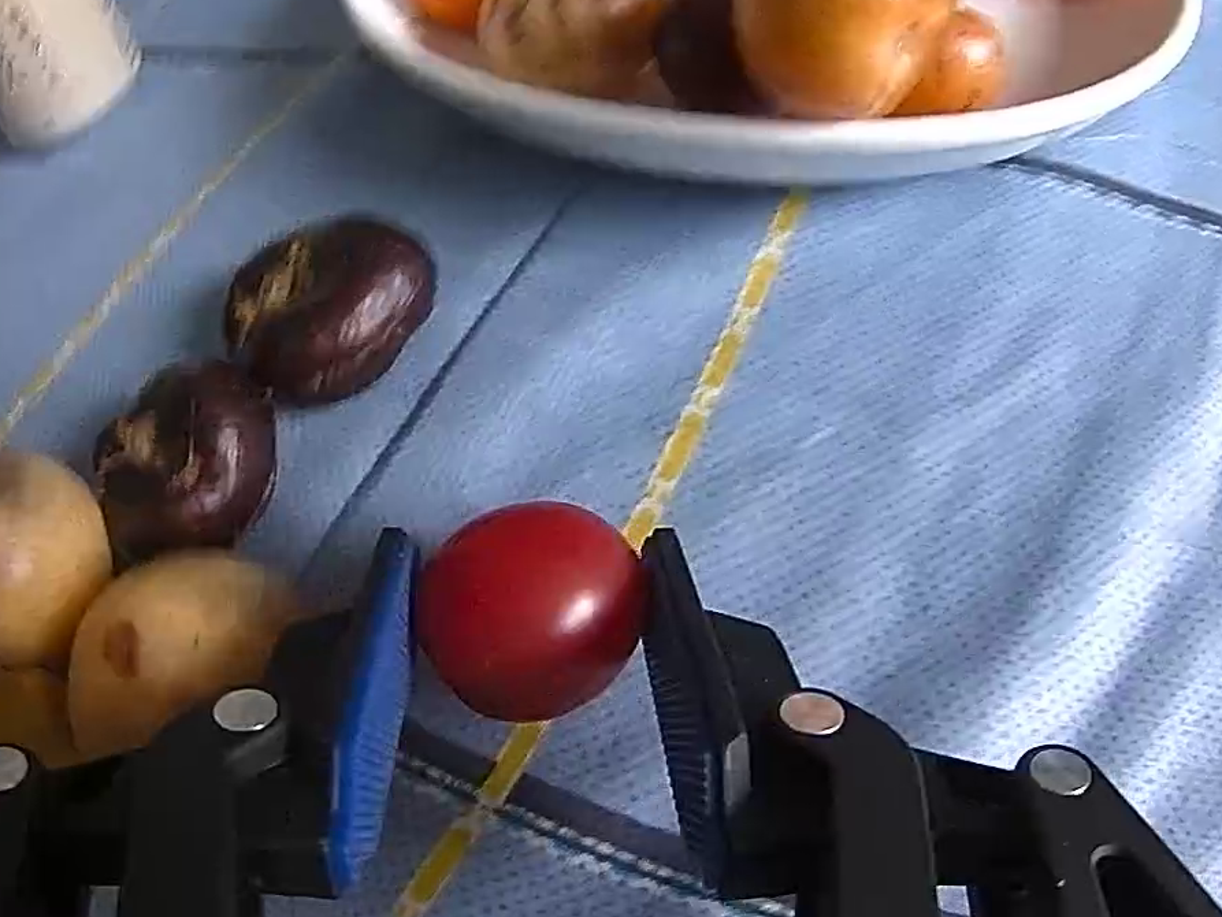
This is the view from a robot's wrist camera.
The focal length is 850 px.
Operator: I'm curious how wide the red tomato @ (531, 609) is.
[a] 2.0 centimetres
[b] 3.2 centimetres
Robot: b
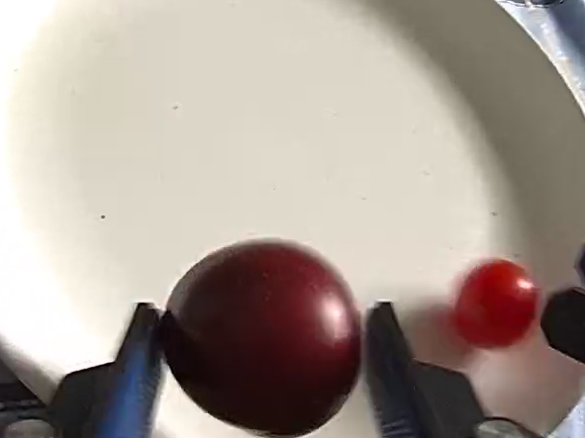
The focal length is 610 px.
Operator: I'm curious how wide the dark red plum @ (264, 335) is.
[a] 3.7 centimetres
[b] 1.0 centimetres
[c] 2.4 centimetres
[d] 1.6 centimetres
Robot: a
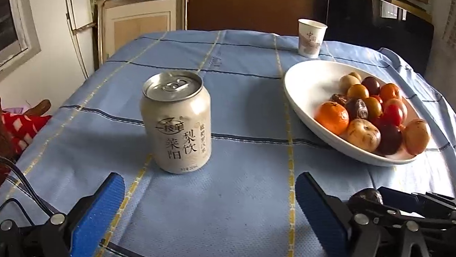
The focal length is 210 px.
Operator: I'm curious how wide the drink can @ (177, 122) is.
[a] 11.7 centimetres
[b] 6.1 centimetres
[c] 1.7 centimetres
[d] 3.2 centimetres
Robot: b
